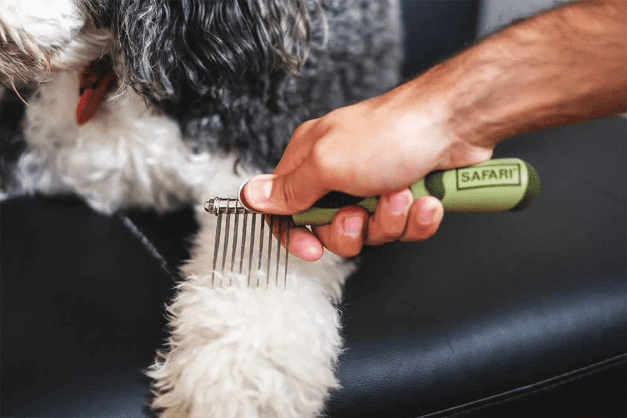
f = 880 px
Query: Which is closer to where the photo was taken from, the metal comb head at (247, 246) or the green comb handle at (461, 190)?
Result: The green comb handle
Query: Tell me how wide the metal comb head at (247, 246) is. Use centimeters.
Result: 5.0cm
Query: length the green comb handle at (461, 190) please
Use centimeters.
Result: 12.3cm
